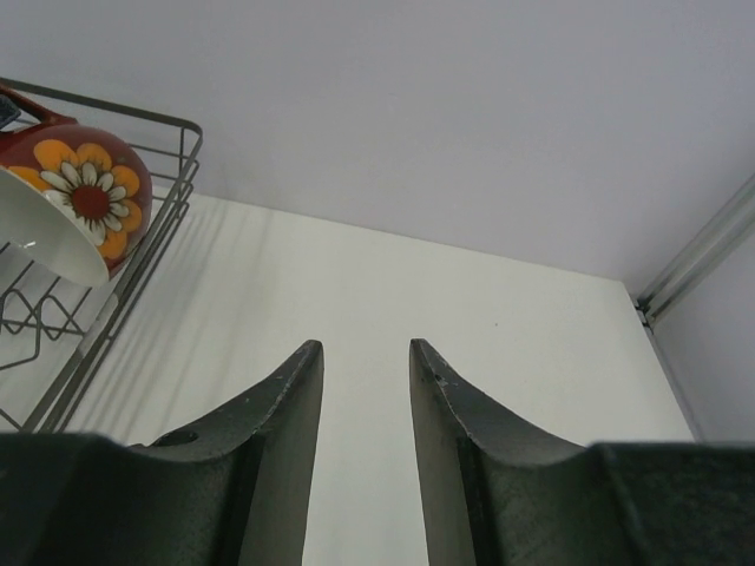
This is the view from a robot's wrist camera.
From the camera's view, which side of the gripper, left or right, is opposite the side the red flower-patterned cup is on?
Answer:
Right.
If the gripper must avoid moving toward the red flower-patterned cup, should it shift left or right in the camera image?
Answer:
Right.
